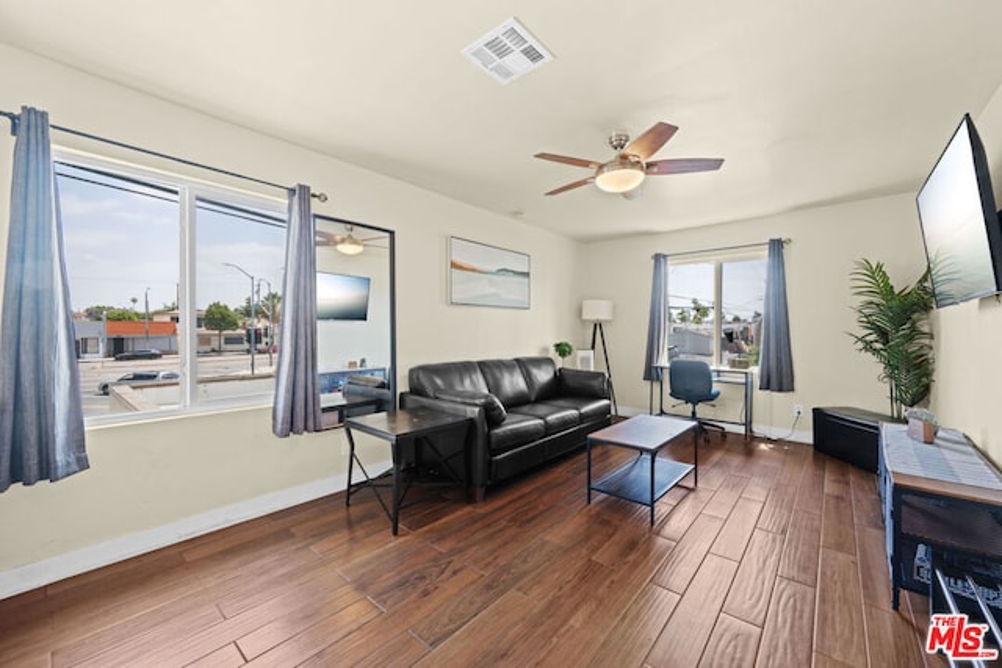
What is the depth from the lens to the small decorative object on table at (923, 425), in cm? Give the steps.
Edges: (921, 408), (921, 442)
True size across the line of sight ≈ 19.6 cm
Size in the image = 442 - 408 = 34 px
Focal length ≈ 400 px
Depth = focal length * true size / size in the image = 400 * 19.6 / 34 = 230.6 cm
